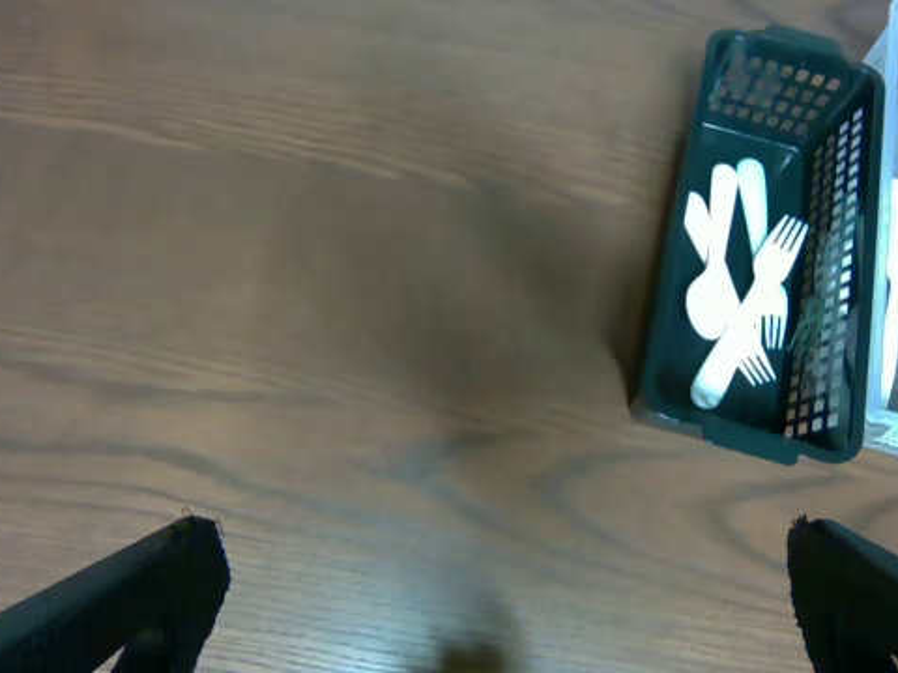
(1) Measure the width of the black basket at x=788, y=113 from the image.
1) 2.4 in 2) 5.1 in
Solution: 2
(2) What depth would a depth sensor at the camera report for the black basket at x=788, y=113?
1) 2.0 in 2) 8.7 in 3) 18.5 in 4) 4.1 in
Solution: 3
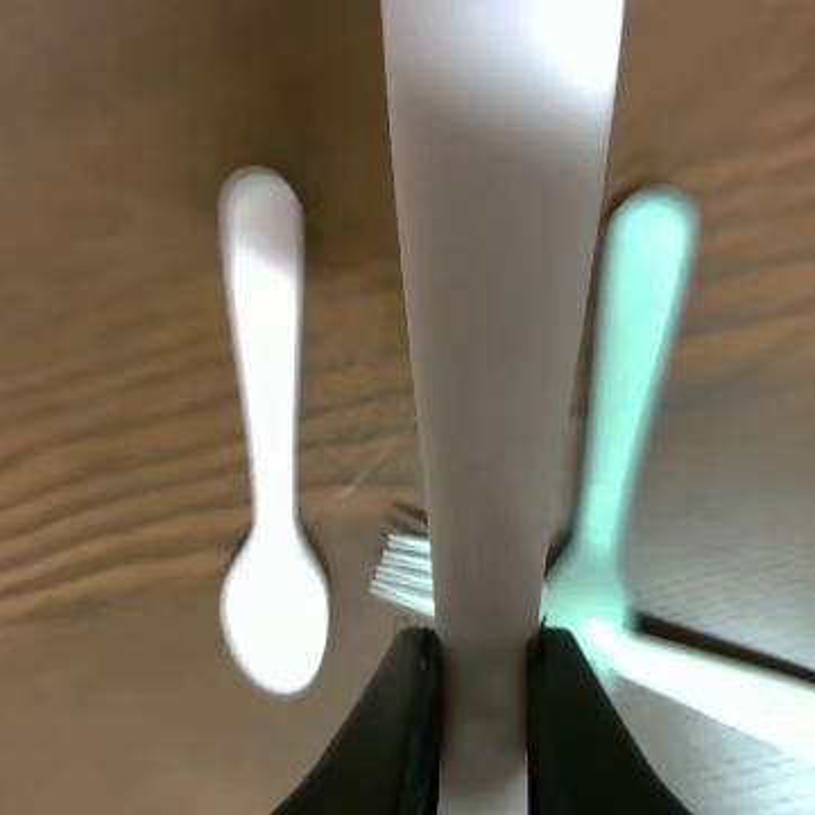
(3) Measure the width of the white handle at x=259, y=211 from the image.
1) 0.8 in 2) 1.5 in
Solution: 1
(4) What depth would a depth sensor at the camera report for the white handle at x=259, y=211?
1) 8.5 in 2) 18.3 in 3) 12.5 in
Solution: 1
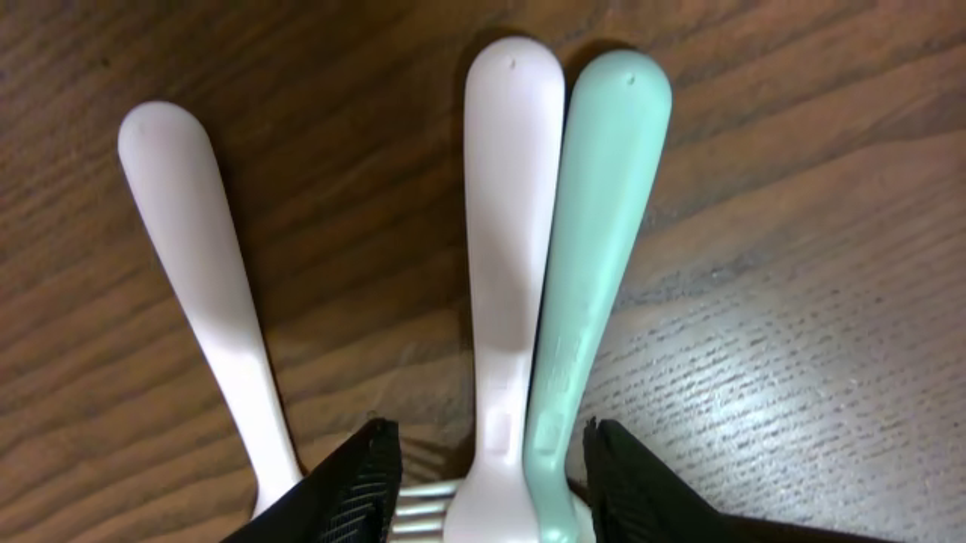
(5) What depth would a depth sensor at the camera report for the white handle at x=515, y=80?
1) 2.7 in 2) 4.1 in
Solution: 2
